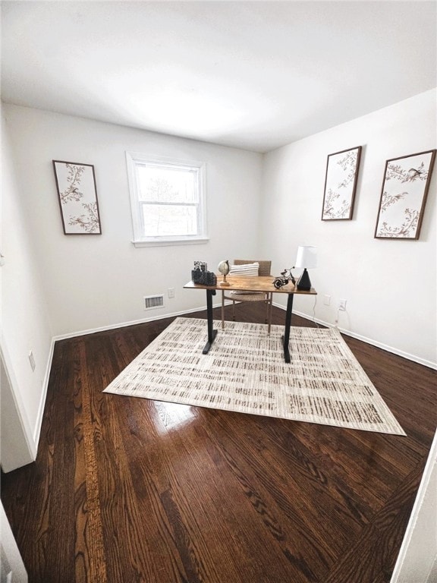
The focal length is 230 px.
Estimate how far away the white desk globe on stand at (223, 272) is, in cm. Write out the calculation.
Opposite edges: (224, 260), (224, 286)
True size ≈ 27.6 cm
Size in the image = 286 - 260 = 26 px
Depth = focal length · true size / size in the image = 230 · 27.6 / 26 = 244.2 cm
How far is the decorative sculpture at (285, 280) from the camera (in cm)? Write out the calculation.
Opposite edges: (273, 281), (296, 281)
True size ≈ 23.3 cm
Size in the image = 296 - 273 = 23 px
Depth = focal length · true size / size in the image = 230 · 23.3 / 23 = 233.0 cm
